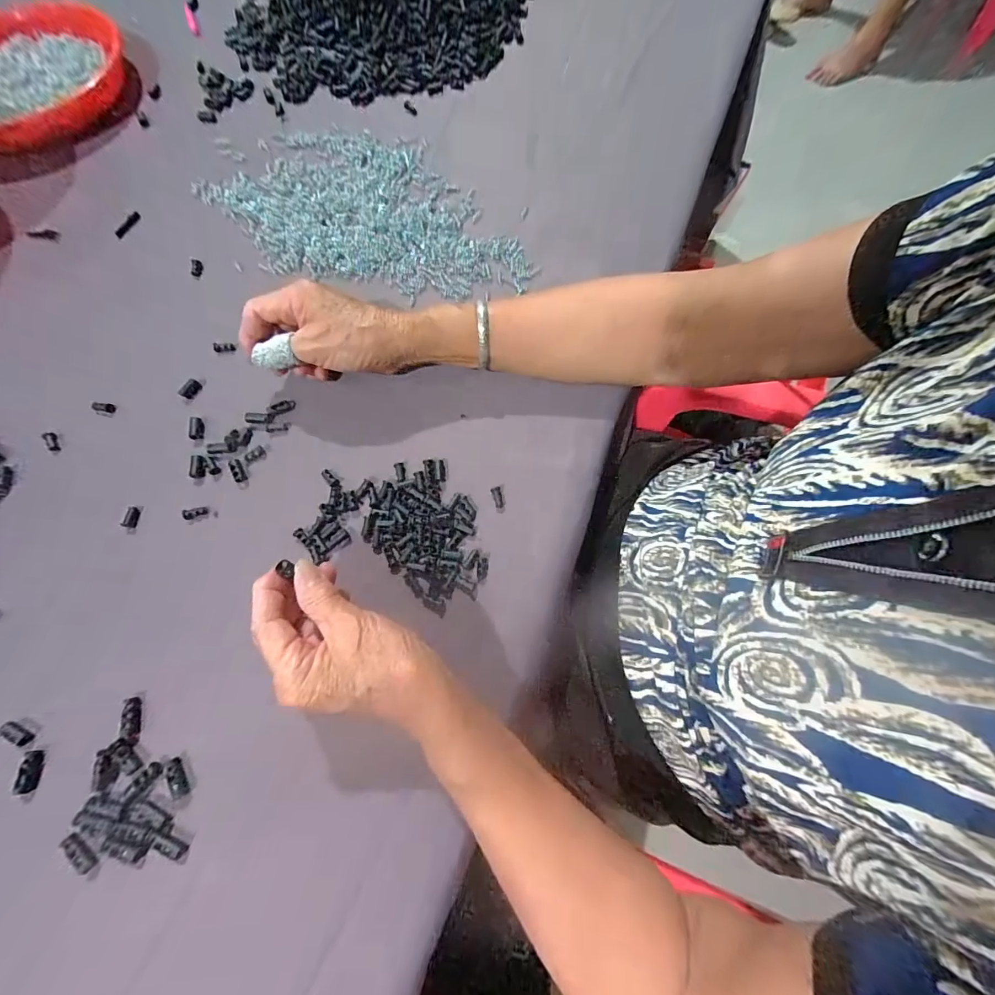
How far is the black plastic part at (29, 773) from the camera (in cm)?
27.9
